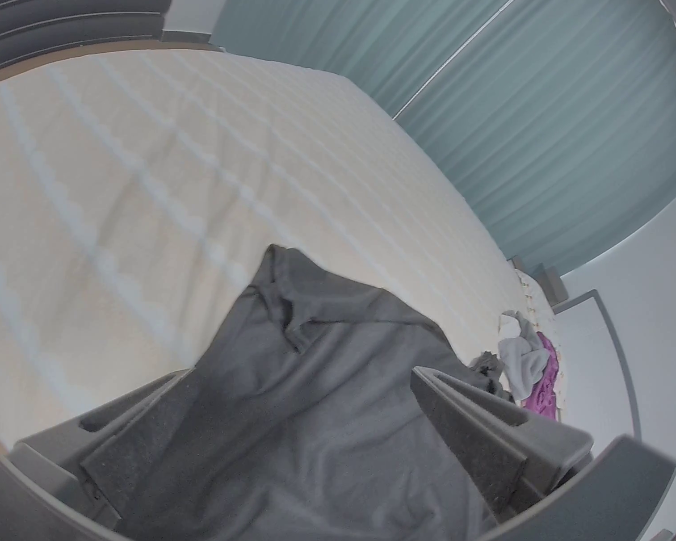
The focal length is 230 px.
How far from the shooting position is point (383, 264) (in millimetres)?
341

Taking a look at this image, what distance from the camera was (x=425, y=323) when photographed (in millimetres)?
328

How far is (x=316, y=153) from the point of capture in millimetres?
373

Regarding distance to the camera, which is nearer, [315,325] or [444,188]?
[315,325]

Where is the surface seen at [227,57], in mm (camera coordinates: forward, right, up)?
(378, -243, 502)

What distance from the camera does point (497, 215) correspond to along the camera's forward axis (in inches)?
58.09

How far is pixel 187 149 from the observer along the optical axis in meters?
0.205

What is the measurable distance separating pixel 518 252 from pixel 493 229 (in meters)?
0.315

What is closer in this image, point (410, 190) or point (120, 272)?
point (120, 272)

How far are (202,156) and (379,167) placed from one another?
425 mm

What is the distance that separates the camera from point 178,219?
16.9 centimetres

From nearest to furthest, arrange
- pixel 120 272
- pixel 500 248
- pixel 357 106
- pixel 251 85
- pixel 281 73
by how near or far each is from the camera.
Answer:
pixel 120 272 → pixel 251 85 → pixel 281 73 → pixel 357 106 → pixel 500 248

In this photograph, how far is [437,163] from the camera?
4.631ft

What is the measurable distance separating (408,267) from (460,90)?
1379 millimetres

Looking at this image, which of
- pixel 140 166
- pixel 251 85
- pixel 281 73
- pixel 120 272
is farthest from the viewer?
pixel 281 73

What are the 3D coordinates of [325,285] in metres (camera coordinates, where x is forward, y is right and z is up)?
(0.242, -0.013, -0.015)

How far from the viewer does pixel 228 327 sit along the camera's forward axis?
0.163 metres

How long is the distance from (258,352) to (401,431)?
6.95 inches

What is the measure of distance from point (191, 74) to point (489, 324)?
2.791 ft

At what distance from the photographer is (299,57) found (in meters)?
1.223

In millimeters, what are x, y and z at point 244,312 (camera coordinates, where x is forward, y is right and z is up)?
(176, -75, -34)

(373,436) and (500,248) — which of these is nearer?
(373,436)

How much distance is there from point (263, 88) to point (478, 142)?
54.73 inches
